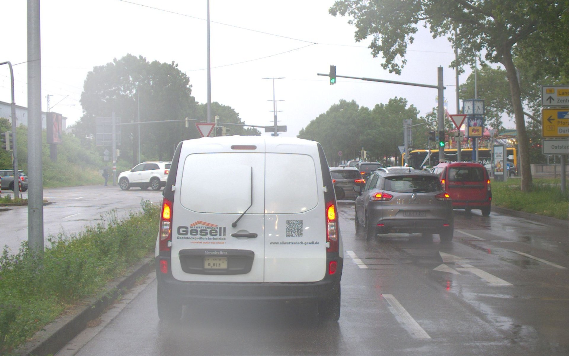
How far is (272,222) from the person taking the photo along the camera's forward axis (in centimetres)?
887

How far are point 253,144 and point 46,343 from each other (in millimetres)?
2528

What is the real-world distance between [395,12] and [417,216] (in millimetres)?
20557

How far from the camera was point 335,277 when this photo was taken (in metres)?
8.90

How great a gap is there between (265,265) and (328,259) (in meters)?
0.56

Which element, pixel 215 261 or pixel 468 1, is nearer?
pixel 215 261

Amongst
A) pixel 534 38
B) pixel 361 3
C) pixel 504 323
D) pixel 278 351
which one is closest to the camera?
pixel 278 351

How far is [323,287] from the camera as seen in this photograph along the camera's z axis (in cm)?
889

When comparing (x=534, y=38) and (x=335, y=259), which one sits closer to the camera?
(x=335, y=259)

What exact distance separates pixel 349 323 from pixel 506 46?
2977 cm

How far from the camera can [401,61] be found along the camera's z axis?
41351 mm

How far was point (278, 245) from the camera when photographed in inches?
349

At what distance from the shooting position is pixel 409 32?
42.0 meters

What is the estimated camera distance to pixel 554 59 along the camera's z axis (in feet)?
131

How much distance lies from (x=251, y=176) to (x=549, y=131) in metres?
26.0

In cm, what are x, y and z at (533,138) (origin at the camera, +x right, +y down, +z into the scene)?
(937, -131, 3789)

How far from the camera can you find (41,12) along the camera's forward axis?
11.2 meters

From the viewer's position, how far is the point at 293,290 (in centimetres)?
885

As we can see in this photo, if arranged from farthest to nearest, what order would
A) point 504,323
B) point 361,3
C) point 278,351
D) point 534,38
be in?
point 361,3 > point 534,38 > point 504,323 > point 278,351

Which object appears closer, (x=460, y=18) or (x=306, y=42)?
(x=306, y=42)

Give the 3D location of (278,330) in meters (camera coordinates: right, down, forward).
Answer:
(-0.04, 1.37, 8.94)

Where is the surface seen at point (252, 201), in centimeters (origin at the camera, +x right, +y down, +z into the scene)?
(-26, 23, 886)

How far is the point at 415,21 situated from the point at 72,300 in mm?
29844
